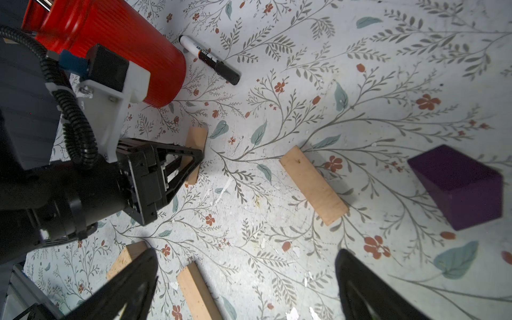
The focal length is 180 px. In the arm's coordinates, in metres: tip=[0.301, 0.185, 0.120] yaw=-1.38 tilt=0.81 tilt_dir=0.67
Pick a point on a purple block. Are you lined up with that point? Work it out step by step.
Purple block: pixel (456, 188)
Spot straight below the gripper: (291, 229)
Gap right in the image: about 0.121 m
Gap up in the image: about 0.035 m
Image right, in the arm's axes = (cos(yaw), sin(yaw)) = (cos(-1.38), sin(-1.38)) = (0.190, -0.982)
Image up, in the arm's axes = (-sin(yaw), cos(yaw)) = (0.982, 0.190)
Move = gap right * image right + gap up * image up = 0.121 * (0.190, -0.982) + 0.035 * (0.982, 0.190) = (0.057, -0.112) m
Target = tip + move = (0.301, 0.185) + (0.057, -0.112) = (0.358, 0.073) m
Length of the move = sqrt(0.057^2 + (-0.112)^2) = 0.126 m
Lined up (within 0.02 m)? 0.126 >= 0.02, so no
